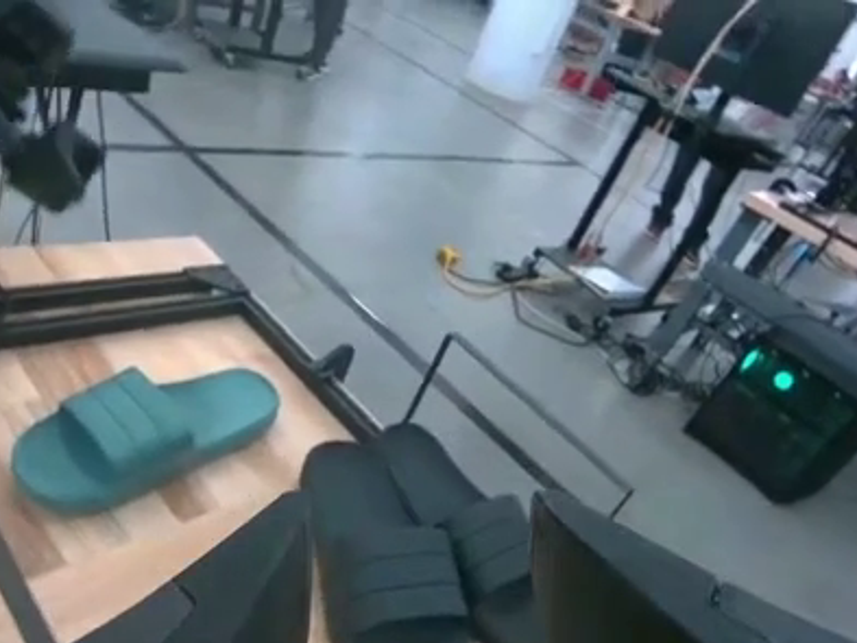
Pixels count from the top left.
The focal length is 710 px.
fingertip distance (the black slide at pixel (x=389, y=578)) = 39.8 cm
